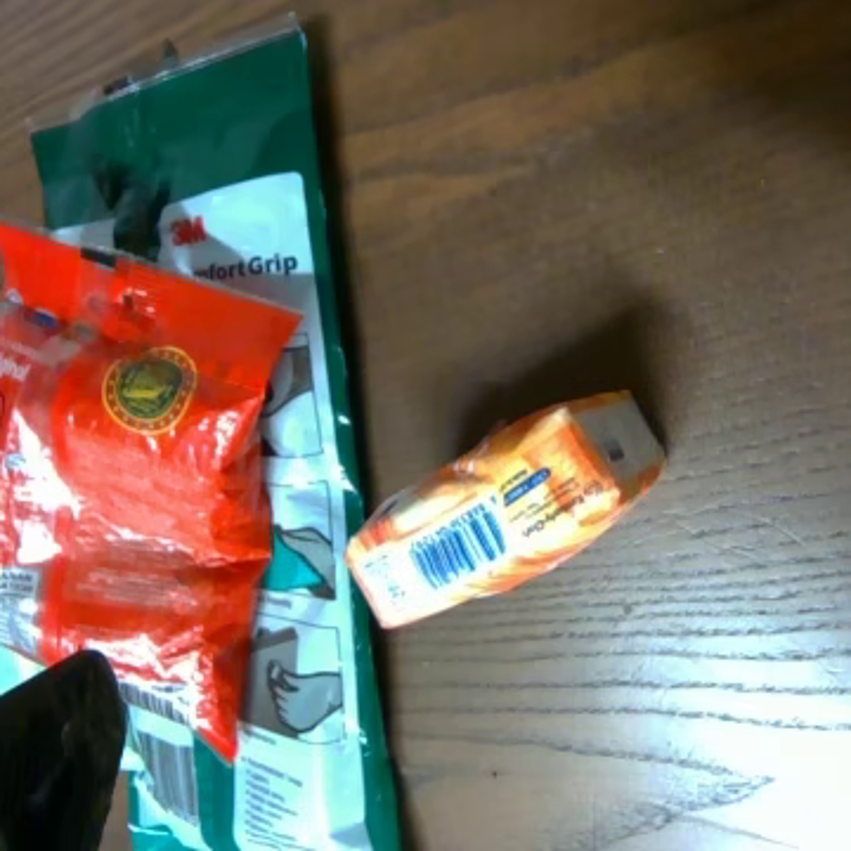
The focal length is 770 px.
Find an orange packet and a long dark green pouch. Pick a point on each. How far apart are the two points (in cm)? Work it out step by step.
Orange packet: pixel (478, 530), depth ≈ 17.7 cm
Long dark green pouch: pixel (178, 157), depth ≈ 25.1 cm
Difference across the image ≈ 15.0 cm
Depth difference = 25.1 - 17.7 = 7.4 cm
Straight-line distance = sqrt(difference across the image^2 + depth difference^2) = sqrt(15.0^2 + 7.4^2) = 16.7 cm
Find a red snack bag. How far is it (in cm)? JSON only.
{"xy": [135, 353], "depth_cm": 22.4}
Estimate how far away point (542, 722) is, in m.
0.24
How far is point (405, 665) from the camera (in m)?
0.26
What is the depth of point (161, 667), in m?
0.24
